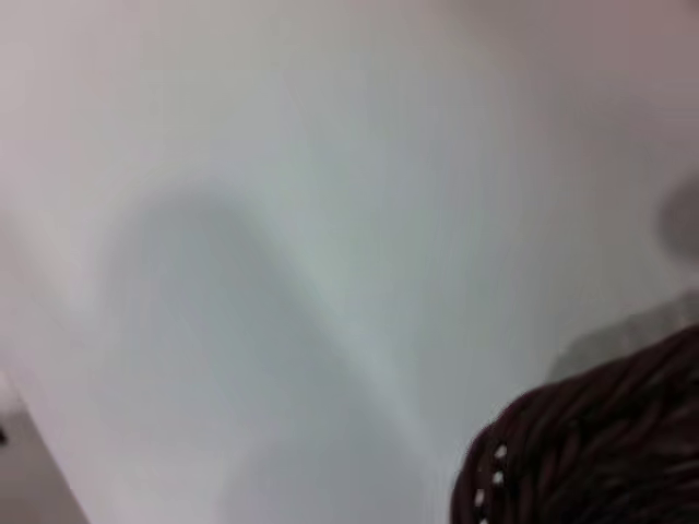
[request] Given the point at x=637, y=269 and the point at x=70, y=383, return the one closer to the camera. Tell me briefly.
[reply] Should be the point at x=637, y=269.
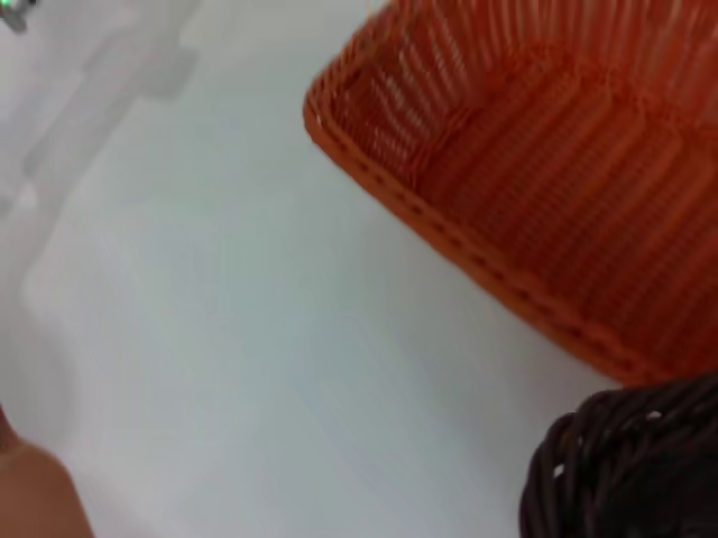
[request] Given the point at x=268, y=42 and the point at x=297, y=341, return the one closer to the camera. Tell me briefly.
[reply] Should be the point at x=297, y=341.
